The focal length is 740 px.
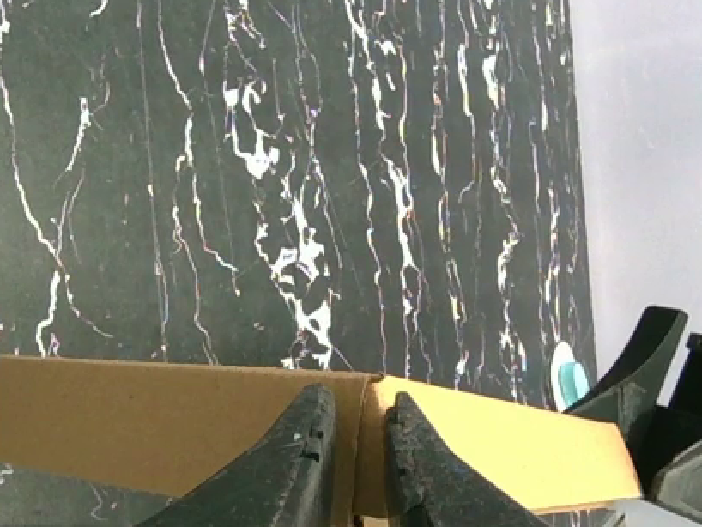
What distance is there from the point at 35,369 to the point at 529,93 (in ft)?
1.796

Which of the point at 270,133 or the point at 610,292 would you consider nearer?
the point at 270,133

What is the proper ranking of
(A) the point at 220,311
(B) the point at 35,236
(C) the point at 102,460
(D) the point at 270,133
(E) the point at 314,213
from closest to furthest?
(C) the point at 102,460 → (B) the point at 35,236 → (A) the point at 220,311 → (D) the point at 270,133 → (E) the point at 314,213

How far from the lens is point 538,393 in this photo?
0.617 m

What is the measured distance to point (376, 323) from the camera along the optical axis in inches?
16.09

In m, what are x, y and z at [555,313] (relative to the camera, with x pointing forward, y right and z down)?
(0.669, 0.186, 0.046)

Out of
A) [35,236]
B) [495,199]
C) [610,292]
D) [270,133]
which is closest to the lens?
[35,236]

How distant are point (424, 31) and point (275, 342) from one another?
0.258m

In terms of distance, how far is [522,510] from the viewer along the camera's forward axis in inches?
3.31

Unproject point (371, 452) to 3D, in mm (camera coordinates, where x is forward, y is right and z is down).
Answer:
(139, 4, 36)

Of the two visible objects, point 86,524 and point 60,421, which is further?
point 86,524

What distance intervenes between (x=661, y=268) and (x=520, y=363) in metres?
0.276

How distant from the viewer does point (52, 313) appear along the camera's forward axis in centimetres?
24.0

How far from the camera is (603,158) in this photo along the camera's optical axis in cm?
80.6

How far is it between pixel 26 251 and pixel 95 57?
0.249 ft

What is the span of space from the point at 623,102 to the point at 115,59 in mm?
651

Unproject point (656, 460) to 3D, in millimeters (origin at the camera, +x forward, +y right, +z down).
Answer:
(351, 149, 96)

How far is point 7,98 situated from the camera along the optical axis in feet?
0.773

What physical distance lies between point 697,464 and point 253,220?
211 millimetres

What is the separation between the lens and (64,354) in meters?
0.242

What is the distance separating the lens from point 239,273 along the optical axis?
31.7 cm

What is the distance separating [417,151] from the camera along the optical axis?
1.536 ft

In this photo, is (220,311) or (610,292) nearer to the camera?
(220,311)
